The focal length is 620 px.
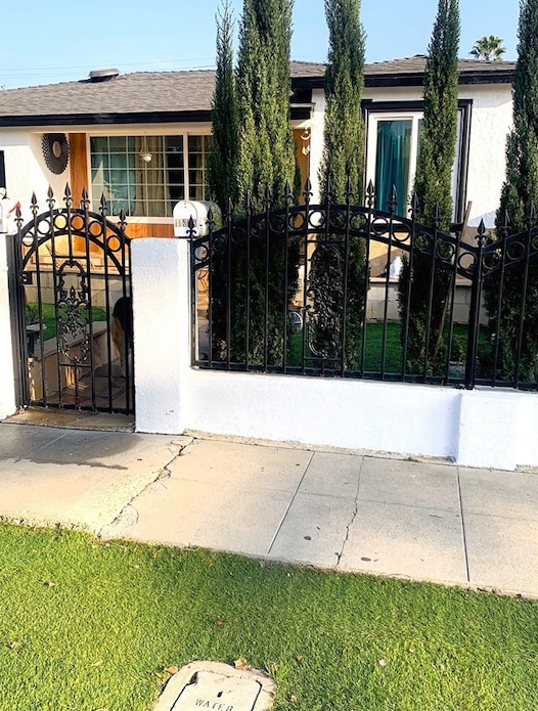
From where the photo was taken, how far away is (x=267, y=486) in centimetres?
453

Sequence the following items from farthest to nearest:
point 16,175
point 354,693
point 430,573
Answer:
point 16,175
point 430,573
point 354,693

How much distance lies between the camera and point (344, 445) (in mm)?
5271

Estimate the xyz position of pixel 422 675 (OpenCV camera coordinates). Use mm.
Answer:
(650, 1349, 2649)

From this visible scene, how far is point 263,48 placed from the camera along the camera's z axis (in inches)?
234

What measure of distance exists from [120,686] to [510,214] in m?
5.16

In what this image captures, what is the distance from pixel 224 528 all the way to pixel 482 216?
27.0 feet

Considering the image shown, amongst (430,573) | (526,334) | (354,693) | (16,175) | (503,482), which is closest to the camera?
(354,693)

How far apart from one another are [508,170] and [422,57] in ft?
23.1

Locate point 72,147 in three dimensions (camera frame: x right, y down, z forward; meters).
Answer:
(-4.47, -4.71, 13.99)

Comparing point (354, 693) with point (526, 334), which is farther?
point (526, 334)

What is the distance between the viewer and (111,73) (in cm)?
1557

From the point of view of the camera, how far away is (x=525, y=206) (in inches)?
227

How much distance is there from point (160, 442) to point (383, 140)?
24.3 ft

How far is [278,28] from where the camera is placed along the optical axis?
5943 mm

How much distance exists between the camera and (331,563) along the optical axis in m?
3.51

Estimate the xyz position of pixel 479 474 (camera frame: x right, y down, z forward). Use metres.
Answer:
(1.62, 0.91, 4.79)

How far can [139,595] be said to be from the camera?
10.5 feet

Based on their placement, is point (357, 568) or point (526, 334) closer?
point (357, 568)

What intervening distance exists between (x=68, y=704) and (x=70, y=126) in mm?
11685

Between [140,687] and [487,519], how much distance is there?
2459 millimetres

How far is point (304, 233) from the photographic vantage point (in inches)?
199

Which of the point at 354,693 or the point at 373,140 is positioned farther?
the point at 373,140
